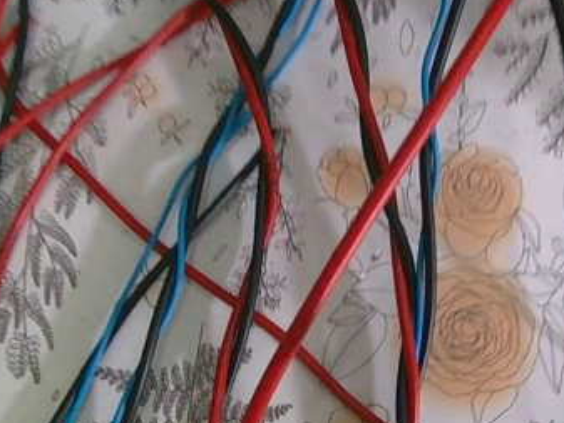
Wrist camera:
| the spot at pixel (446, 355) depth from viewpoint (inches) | 7.1 |
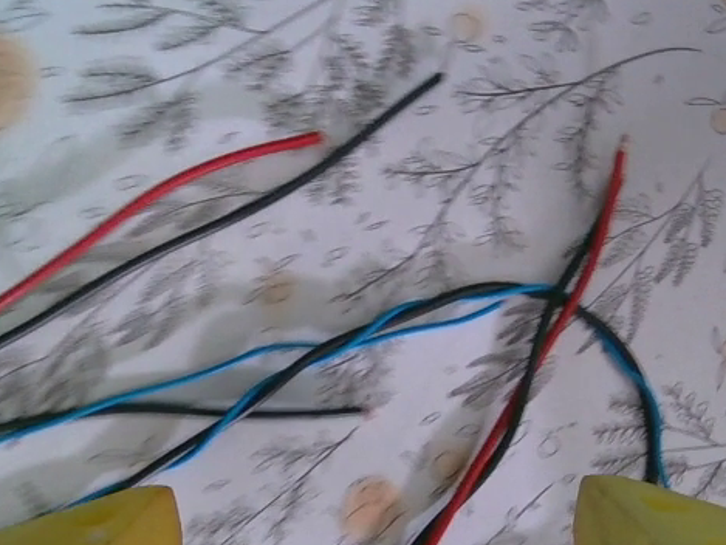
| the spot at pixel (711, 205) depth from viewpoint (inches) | 7.5 |
